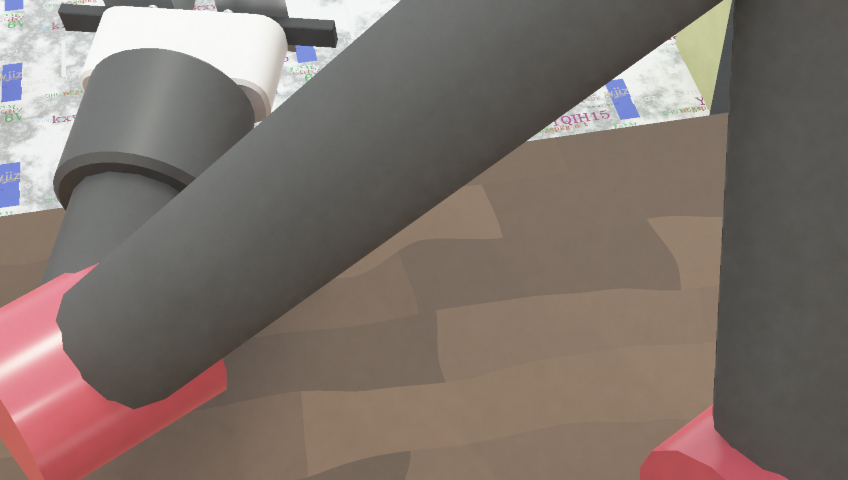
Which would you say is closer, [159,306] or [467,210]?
[159,306]

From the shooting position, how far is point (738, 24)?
1.114 feet

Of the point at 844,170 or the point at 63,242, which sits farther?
the point at 63,242

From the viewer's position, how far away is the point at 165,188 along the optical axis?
0.513 m

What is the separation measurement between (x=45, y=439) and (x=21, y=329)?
0.040 m

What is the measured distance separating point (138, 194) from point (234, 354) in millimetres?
153

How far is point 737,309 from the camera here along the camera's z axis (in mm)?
395

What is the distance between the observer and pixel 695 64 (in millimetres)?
2181

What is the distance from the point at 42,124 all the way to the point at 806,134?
1.958 metres

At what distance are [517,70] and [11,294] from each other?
407mm

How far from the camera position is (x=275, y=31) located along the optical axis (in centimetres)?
56.9

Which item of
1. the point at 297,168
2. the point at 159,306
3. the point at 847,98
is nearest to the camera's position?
the point at 847,98

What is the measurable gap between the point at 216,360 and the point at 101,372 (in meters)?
0.040

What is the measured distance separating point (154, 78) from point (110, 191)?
0.166ft

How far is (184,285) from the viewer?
0.421 meters

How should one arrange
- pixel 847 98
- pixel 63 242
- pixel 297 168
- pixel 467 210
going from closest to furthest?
pixel 847 98
pixel 297 168
pixel 63 242
pixel 467 210

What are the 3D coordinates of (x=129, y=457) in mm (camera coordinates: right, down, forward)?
(-134, 99, 601)

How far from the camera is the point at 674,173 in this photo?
2.362 ft

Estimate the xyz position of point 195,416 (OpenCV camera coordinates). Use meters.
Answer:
(-0.106, 0.082, 0.616)

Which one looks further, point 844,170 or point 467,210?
point 467,210

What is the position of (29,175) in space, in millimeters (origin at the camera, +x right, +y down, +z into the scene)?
(-618, -101, 2074)

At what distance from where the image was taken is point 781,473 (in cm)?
42.4

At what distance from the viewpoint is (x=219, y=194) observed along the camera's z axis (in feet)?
1.334
